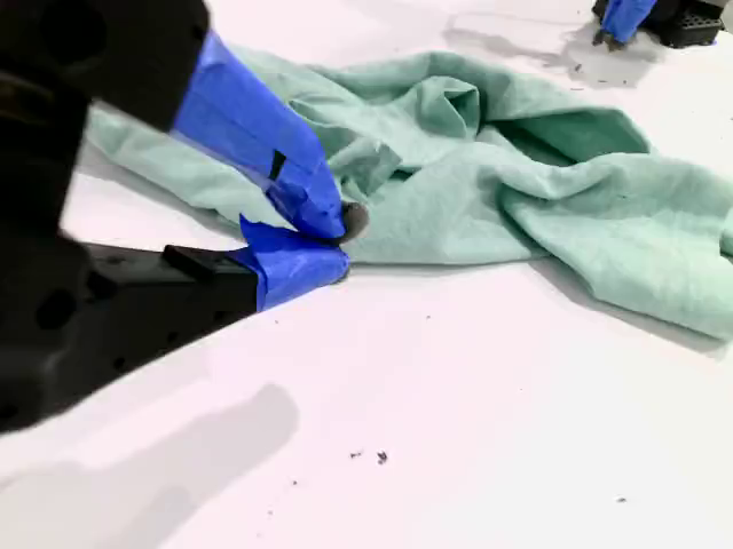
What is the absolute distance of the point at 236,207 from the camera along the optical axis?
0.193m
